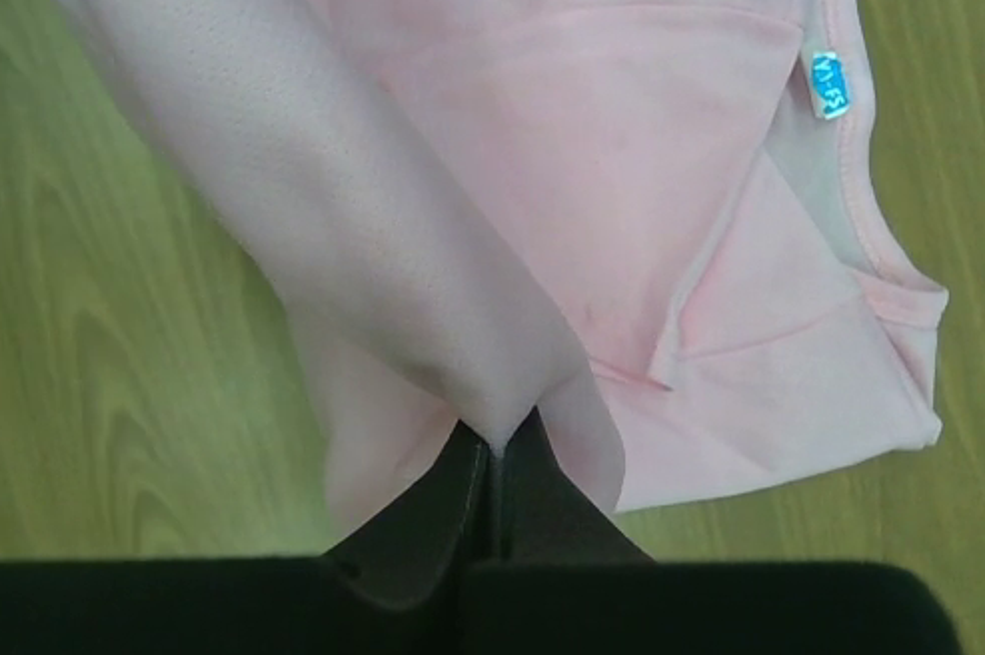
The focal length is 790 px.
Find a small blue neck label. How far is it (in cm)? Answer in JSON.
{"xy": [830, 92], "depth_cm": 26.9}
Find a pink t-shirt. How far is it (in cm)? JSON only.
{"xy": [492, 84], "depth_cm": 26.4}
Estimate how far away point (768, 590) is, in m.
0.033
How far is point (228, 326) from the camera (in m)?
0.270
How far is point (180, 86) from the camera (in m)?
0.112
